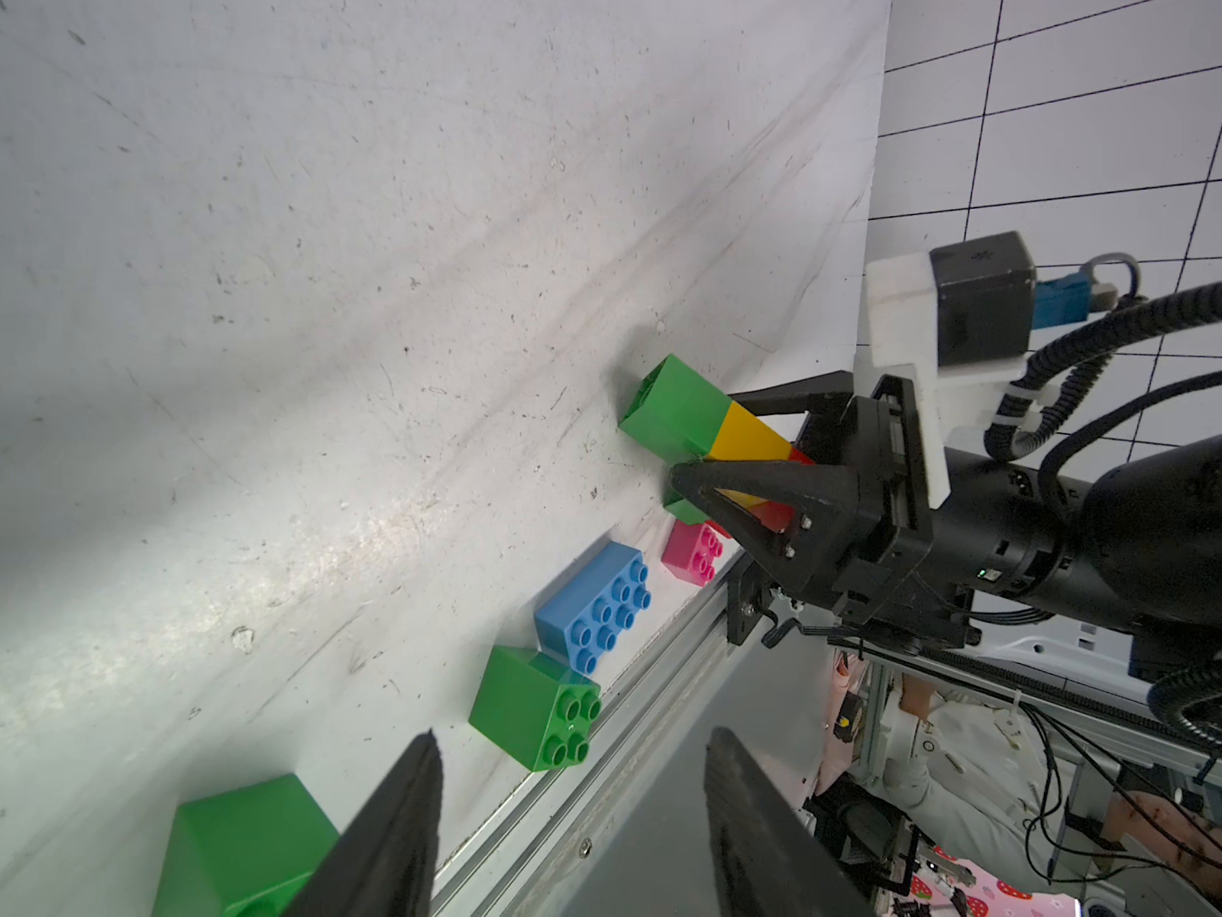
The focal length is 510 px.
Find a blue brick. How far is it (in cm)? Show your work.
Pixel: (596, 606)
Edges: (569, 582), (625, 629)
Span in the image = √((625 − 569)² + (629 − 582)²) = 73 px
Physical span ≈ 3.8 cm
Depth = focal length × physical span ÷ span in the image = 510 × 3.8 ÷ 73 = 26.5 cm
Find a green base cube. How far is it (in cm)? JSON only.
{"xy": [250, 842], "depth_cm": 13.4}
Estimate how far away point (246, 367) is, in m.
0.134
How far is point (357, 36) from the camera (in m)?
0.142
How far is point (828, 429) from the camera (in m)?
0.266
